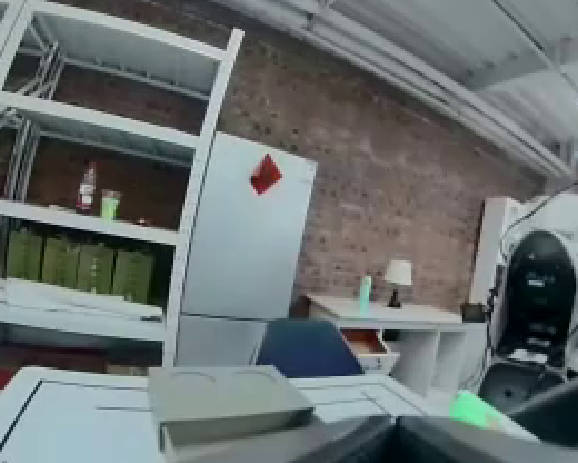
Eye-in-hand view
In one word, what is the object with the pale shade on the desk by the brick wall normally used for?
Lighting
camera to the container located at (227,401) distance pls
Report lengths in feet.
1.6 feet.
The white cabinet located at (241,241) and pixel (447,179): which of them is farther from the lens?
Pixel (447,179).
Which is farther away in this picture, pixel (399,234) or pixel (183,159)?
Pixel (399,234).
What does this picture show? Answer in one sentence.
It shows a tilted view of a room with a brick wall, a white shelving unit, a fridge-like pale cabinet with a red diamond on it, and a white table in front.
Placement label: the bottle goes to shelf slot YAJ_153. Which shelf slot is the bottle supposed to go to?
Shelf slot YAJ_153
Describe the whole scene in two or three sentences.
The camera looks across a white table with a greyish box on it towards a room with a brick wall and a white ceiling. A tall white shelving unit holding a bottle, a cup and green containers stands on the left, beside a pale cabinet with a red diamond-shaped decoration. Further back is a white desk with a lamp and an open drawer, and a dark machine-like object stands on the right.
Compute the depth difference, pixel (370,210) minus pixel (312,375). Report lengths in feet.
4.9 feet.
